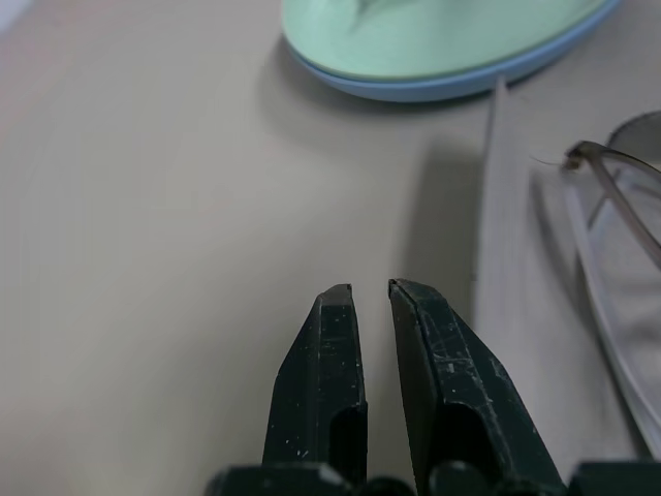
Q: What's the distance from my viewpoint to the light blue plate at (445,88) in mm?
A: 186
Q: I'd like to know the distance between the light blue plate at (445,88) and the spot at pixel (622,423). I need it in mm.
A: 147
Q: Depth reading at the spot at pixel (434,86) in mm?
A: 186
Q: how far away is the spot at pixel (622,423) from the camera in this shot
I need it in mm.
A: 124
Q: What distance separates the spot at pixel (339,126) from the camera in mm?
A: 216
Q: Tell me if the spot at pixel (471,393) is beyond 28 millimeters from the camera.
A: yes
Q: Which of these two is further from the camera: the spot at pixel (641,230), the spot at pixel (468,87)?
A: spot at pixel (468,87)
